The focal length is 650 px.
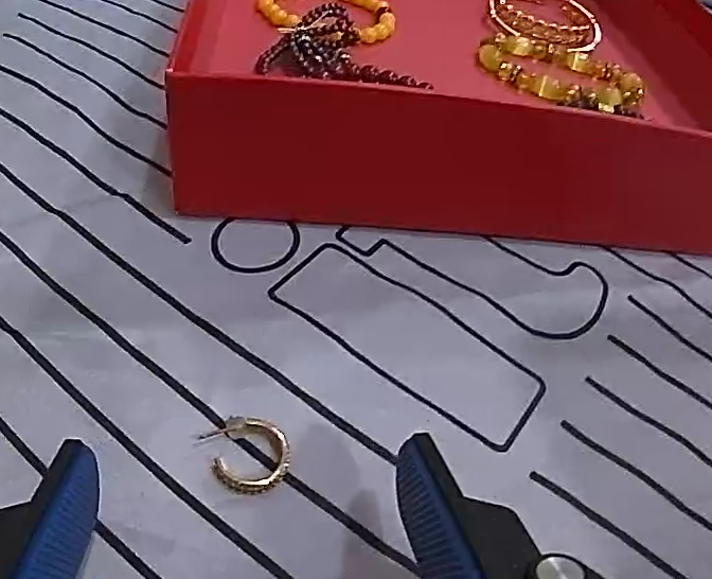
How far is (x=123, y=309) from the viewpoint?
163 mm

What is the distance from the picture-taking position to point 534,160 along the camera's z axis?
0.178m

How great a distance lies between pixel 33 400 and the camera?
0.140m

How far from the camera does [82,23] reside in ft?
0.863

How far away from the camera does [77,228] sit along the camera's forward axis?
179 mm

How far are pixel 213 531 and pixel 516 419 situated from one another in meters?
0.080

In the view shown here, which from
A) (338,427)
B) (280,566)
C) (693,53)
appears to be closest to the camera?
(280,566)

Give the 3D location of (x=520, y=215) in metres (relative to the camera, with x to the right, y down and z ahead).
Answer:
(0.051, -0.022, 0.195)

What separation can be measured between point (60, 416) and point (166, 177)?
0.090 m

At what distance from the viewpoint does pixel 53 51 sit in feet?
0.799

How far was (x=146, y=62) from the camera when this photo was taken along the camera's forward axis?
24.7cm

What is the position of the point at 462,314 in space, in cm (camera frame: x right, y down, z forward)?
(3.0, 0.7, 18.2)

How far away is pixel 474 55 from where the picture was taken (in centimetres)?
28.9

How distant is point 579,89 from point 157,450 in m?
0.229

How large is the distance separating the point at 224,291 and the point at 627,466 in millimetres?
118

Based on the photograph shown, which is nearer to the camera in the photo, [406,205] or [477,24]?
[406,205]

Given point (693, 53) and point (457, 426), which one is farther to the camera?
point (693, 53)

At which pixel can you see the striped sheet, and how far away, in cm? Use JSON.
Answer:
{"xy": [32, 332], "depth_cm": 15.3}

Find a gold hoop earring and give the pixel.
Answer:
(251, 456)
